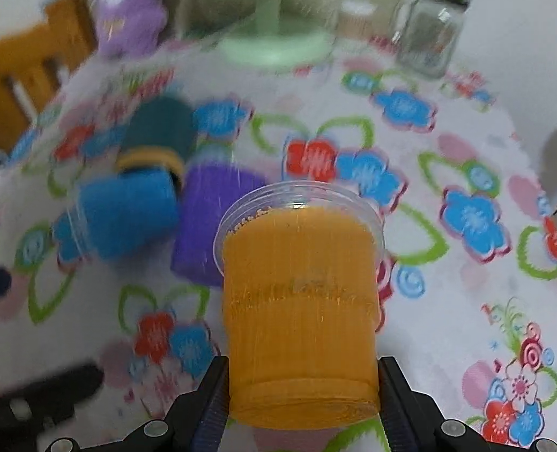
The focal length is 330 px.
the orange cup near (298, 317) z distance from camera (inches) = 4
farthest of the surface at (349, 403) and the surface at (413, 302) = surface at (413, 302)
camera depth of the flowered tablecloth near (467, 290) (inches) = 9
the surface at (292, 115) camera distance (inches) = 14
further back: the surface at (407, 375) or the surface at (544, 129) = surface at (544, 129)
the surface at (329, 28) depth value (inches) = 20
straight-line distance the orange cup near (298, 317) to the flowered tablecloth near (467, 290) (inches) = 8
